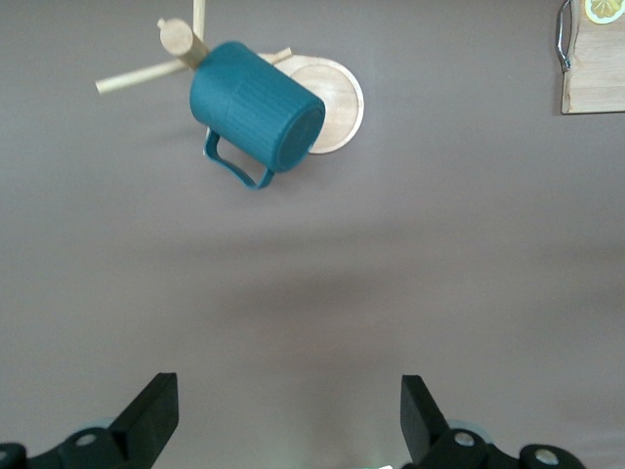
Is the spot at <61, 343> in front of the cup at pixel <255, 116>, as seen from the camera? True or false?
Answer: False.
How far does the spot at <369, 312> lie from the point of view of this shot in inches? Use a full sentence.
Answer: Along the camera's viewing axis, the spot at <369, 312> is 25.1 inches out.
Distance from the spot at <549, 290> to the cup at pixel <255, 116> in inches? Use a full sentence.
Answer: Taking depth into account, the cup at pixel <255, 116> and the spot at <549, 290> are 23.3 inches apart.
